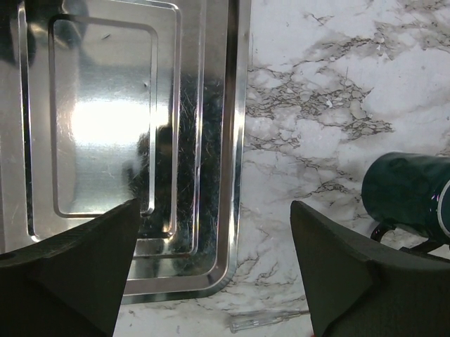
### Determine the left-right offset of the dark green mug from the fingertips.
1: 18.2 centimeters to the right 2: 18.2 centimeters to the left
1

### Determine the left-right offset of the metal tray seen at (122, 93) from the fingertips.
1: 8.9 centimeters to the right 2: 8.9 centimeters to the left
2

### if the hand moves 20 centimeters straight ahead, does it still fall short of the metal tray
1: Yes 2: No
2

### Along the approach vector, what's the offset from the TCP to the dark green mug?
1: 34.1 centimeters 2: 7.5 centimeters 3: 16.0 centimeters
2

